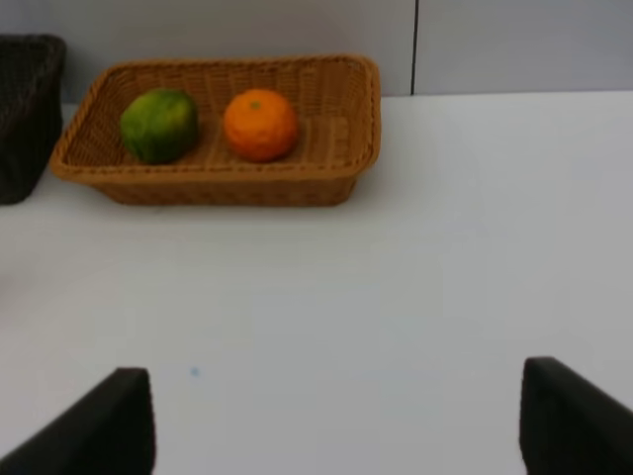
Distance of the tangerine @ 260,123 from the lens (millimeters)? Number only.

564

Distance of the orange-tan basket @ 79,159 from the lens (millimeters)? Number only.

561

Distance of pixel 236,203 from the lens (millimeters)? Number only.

564

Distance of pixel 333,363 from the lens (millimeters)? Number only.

440

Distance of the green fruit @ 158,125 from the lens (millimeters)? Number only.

567

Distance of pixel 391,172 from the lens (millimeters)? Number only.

592

